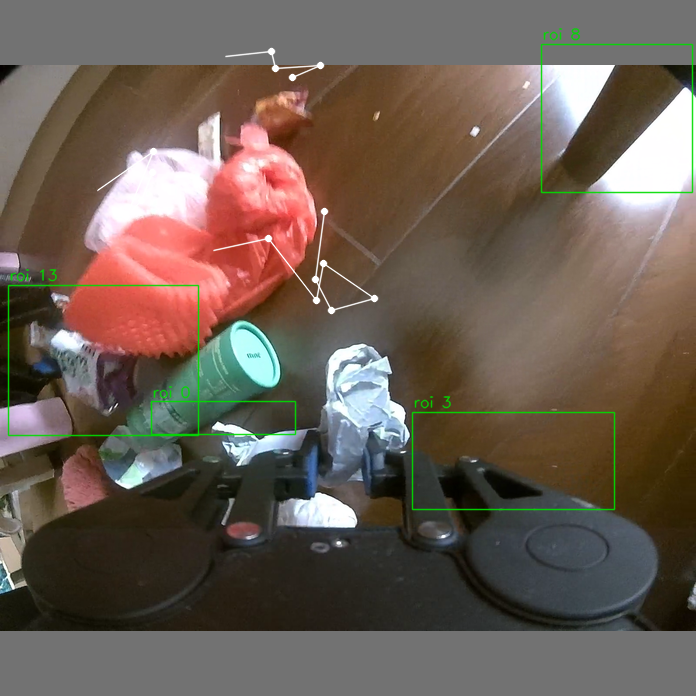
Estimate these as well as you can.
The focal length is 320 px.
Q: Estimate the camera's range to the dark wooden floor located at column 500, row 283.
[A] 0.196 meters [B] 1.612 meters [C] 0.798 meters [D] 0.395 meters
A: A
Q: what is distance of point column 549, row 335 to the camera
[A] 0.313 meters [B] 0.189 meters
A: B
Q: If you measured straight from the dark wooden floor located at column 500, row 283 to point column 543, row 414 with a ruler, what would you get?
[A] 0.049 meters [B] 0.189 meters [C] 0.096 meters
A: C
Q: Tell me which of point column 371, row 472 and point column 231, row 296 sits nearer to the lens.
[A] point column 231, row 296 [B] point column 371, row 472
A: B
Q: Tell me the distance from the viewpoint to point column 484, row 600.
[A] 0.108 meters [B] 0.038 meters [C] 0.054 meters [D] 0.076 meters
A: B
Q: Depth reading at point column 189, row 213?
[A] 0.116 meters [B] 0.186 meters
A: B
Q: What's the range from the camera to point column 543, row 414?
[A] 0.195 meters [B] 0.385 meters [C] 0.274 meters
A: A
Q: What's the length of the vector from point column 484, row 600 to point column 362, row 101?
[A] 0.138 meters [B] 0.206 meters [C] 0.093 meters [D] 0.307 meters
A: D
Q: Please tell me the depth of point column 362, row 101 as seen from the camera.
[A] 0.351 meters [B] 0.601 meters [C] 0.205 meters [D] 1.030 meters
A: C
